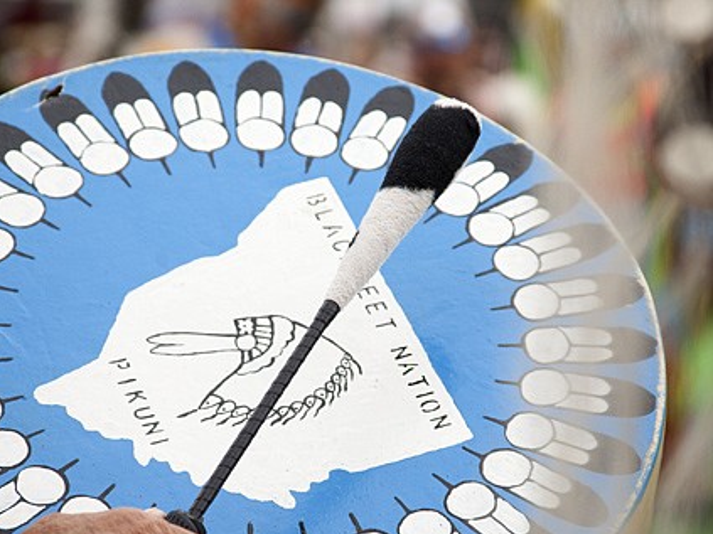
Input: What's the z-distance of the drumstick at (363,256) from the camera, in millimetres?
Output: 1163 millimetres.
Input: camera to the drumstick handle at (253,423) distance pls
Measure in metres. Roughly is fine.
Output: 1.11 metres.
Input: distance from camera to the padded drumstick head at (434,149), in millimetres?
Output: 1178 millimetres.
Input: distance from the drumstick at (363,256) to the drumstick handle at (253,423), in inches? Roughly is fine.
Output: 4 inches.
